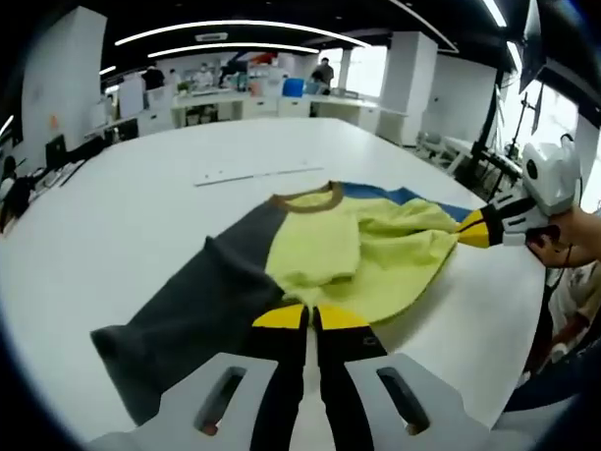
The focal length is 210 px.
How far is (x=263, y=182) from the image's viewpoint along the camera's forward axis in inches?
15.71

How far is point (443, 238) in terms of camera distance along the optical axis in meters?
0.22

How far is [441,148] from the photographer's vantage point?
6.941 feet

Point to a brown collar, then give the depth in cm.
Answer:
[304, 197], 35.3 cm

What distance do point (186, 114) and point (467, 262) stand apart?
17.025 feet

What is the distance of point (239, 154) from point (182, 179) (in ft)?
0.56

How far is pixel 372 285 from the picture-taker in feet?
0.69

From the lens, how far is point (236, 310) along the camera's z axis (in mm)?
185

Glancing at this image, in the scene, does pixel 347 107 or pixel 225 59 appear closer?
pixel 347 107

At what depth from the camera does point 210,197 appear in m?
0.34

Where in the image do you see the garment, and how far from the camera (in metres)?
(309,257), 0.245 metres

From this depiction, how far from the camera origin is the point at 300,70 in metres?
5.19

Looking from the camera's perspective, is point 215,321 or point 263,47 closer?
point 215,321

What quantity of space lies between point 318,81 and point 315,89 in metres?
0.43

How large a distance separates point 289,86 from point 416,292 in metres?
2.64

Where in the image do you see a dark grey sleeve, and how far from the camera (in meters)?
(178, 324), 0.160 meters

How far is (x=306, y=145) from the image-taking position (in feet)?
1.97

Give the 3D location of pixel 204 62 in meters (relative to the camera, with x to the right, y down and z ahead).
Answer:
(-2.779, -4.542, 4.062)

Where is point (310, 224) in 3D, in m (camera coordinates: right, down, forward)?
(0.015, -0.001, 0.301)

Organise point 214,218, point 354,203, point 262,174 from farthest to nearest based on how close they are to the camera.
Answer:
point 262,174
point 354,203
point 214,218

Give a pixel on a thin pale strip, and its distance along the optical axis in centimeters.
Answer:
(256, 173), 42.6 centimeters

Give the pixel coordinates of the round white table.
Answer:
(104, 193)
